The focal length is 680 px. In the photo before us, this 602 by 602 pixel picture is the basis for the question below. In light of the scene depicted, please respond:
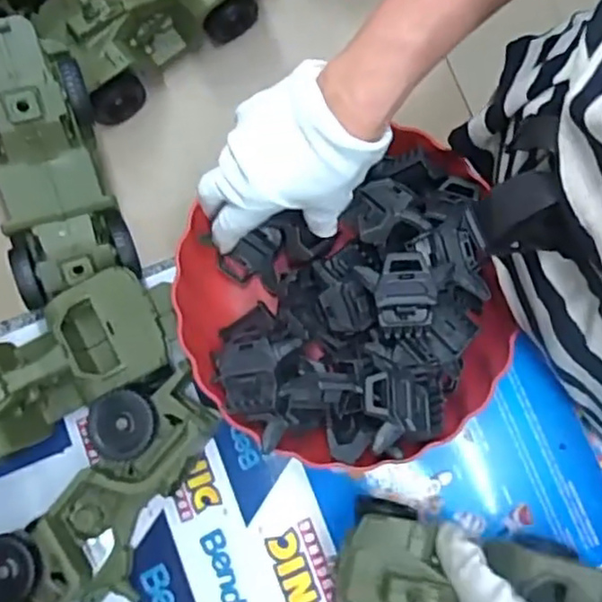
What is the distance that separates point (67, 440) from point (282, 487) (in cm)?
16.5

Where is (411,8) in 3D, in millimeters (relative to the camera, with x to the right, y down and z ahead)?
(60, -160, 357)

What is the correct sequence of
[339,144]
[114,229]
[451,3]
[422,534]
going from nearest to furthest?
[451,3]
[339,144]
[422,534]
[114,229]

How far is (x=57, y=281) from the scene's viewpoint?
0.486 metres

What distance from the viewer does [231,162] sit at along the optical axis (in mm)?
429

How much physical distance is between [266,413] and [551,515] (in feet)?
0.742

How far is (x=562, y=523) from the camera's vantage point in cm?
50.0

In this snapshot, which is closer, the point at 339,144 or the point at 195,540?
the point at 339,144

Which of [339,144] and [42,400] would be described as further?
[42,400]

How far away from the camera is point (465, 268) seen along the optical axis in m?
0.472

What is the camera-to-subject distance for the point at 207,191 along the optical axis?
451mm

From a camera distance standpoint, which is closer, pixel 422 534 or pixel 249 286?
pixel 422 534

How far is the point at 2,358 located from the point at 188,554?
0.637 feet

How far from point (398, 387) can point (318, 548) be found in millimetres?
146

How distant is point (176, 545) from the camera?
0.521 m

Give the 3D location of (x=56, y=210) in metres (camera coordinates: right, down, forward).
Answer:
(-0.166, -0.063, 0.474)

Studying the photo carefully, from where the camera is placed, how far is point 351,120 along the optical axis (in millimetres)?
382

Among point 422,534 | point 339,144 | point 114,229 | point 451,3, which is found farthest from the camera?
point 114,229

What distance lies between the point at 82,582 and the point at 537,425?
0.330 m

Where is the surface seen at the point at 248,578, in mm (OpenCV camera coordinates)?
(-37, 200, 510)

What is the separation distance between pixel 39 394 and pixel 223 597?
19.6 centimetres

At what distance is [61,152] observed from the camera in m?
0.467

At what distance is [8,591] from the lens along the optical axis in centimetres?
44.5
